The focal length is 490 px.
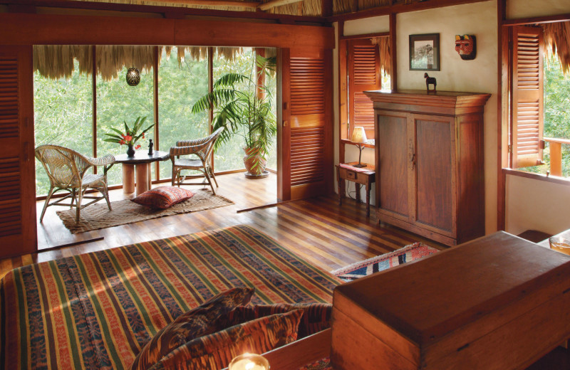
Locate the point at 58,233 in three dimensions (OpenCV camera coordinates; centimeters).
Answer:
(-242, 52, 522)

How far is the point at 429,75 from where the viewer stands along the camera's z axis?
16.9ft

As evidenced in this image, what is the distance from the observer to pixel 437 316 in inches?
24.5

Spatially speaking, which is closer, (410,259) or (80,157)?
(410,259)

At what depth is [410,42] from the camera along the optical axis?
5.31m

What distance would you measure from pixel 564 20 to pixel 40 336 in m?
4.20

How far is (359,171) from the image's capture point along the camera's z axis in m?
5.76

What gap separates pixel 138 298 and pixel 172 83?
5.39m

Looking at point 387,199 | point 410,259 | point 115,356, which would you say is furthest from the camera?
point 387,199

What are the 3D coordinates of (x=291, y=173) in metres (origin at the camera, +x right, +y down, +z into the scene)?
(0.08, -0.16, 6.46)

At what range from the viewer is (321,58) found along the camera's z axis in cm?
645

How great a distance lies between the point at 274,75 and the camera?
25.3 feet

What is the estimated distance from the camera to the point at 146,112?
7445 mm

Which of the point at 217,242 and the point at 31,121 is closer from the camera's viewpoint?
the point at 217,242

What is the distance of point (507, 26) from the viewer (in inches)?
169

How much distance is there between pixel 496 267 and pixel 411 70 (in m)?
4.95

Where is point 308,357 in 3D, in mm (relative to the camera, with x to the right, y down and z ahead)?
(50, 363, 1027)

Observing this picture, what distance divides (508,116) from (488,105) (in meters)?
0.22

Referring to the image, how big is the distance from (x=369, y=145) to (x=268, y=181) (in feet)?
7.18

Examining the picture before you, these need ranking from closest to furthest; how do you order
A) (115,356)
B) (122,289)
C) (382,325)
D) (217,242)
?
(382,325) → (115,356) → (122,289) → (217,242)

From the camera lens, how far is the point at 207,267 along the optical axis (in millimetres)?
3105

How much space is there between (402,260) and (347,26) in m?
3.29
